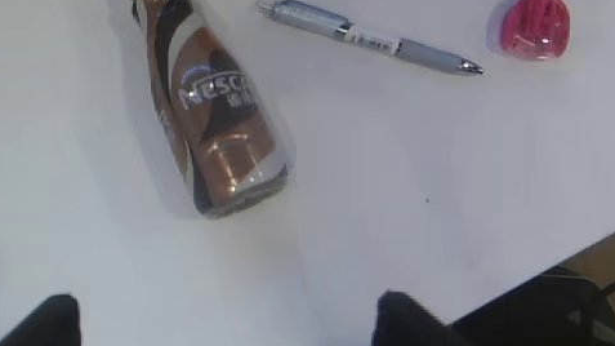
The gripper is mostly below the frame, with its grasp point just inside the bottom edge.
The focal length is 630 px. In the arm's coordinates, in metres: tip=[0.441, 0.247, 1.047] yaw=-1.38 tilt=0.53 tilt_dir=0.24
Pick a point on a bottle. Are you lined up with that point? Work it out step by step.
Bottle: pixel (230, 156)
Where the gripper would land: (231, 293)
Error right in the image ≈ -0.001 m
Error up in the image ≈ 0.075 m
Image right, in the arm's axes = (cos(yaw), sin(yaw)) = (cos(-1.38), sin(-1.38)) = (0.190, -0.982)
Image up, in the arm's axes = (-sin(yaw), cos(yaw)) = (0.982, 0.190)
Move = error right × image right + error up × image up = -0.001 × (0.190, -0.982) + 0.075 × (0.982, 0.190) = (0.073, 0.015) m
Goal = tip + move = (0.441, 0.247) + (0.073, 0.015) = (0.514, 0.262) m
Distance to move = √(0.073² + 0.015²) = 0.075 m
Lined up (within 0.02 m)? 0.075 ≥ 0.02, so no
